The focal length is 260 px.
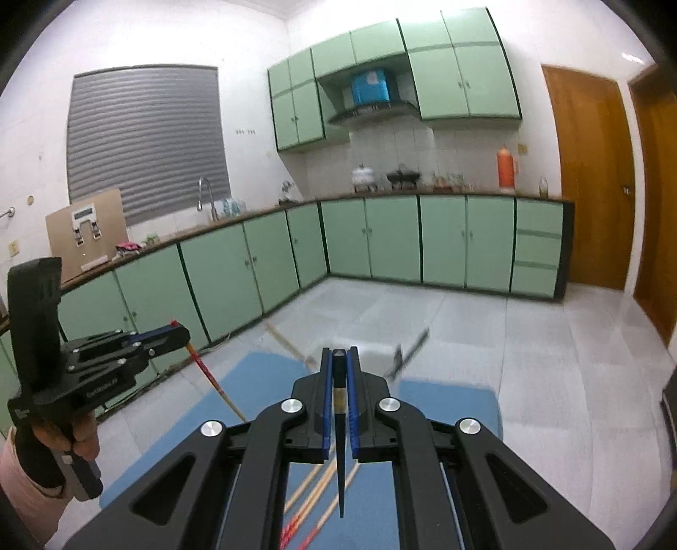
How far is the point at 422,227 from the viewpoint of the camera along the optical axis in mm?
1881

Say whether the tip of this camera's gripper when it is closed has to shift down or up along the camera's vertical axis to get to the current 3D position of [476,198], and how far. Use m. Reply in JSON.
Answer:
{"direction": "up", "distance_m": 0.668}

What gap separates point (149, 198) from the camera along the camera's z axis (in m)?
1.469

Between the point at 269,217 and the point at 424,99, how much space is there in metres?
1.505

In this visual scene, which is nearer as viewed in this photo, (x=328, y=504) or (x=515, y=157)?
(x=328, y=504)

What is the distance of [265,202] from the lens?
95.42 inches

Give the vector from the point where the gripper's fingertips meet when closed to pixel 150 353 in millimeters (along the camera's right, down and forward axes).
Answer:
(-141, 11, 23)

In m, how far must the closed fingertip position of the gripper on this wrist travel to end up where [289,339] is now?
1.551

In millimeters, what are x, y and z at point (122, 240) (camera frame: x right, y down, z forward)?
(-1268, -285, 1114)

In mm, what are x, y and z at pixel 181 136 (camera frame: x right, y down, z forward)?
(-1278, -1236, 1558)

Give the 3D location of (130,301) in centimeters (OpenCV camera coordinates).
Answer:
(-112.6, 6.9, 107.8)

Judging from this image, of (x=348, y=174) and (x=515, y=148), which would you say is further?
(x=348, y=174)

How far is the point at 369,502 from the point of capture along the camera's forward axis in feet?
0.860

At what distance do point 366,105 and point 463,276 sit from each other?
1.588 m

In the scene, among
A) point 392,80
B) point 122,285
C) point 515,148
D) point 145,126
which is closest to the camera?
point 122,285

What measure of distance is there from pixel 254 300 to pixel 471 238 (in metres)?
1.636

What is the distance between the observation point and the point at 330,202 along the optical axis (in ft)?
7.365

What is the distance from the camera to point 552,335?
45.93 inches

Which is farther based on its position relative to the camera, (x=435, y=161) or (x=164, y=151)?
(x=435, y=161)

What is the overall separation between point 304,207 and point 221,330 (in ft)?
4.047

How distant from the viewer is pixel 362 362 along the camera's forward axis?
0.400 metres

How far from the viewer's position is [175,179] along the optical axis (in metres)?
1.617

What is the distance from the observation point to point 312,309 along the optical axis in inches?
77.94

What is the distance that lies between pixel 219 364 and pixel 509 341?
5.630 ft

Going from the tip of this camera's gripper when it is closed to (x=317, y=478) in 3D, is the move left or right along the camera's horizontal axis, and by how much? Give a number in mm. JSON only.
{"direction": "left", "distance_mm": 32}

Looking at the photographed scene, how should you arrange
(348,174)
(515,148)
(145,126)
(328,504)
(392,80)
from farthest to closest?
(348,174), (392,80), (515,148), (145,126), (328,504)

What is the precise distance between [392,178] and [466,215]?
0.736 metres
